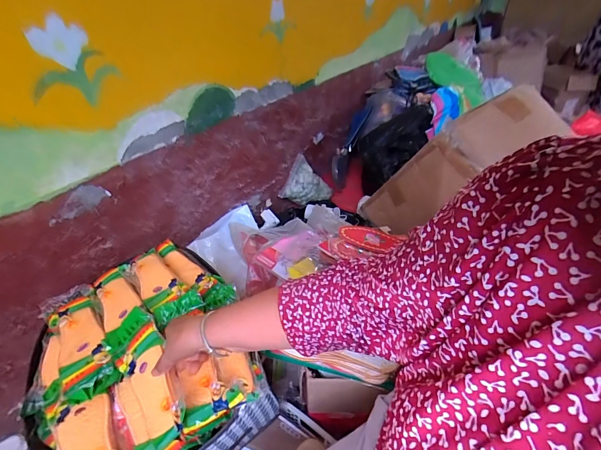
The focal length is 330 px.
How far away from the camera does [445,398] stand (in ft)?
0.67

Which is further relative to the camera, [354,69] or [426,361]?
[354,69]

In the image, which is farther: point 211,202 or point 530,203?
point 211,202

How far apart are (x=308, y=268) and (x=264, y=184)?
2.531 ft

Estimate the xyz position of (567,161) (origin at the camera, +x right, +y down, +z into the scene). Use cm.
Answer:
(14.2, -3.4, 17.4)

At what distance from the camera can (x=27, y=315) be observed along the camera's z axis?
2.472 feet

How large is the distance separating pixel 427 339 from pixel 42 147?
0.79 m

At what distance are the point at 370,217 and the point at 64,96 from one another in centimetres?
85.4

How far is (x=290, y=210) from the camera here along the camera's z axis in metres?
1.30

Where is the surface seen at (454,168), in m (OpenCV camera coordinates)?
(0.330, -0.121, 0.702)

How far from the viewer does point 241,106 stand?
113.1 cm

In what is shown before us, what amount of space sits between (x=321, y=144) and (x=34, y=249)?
4.017 ft

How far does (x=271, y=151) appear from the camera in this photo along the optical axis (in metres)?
1.36

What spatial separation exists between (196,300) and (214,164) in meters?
0.60

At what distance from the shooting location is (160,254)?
28.99 inches

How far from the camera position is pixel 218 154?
3.626ft

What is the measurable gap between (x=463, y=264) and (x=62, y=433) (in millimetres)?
608

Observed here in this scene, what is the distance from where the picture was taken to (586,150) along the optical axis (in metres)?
0.17

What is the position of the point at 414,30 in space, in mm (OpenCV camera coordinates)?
(704, -1196, 2008)

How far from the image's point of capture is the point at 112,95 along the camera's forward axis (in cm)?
77.8

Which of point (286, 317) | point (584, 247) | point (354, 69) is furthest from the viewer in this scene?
point (354, 69)

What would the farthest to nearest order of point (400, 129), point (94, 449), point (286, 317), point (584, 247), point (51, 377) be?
point (400, 129), point (51, 377), point (94, 449), point (286, 317), point (584, 247)

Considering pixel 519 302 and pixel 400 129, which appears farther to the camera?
pixel 400 129
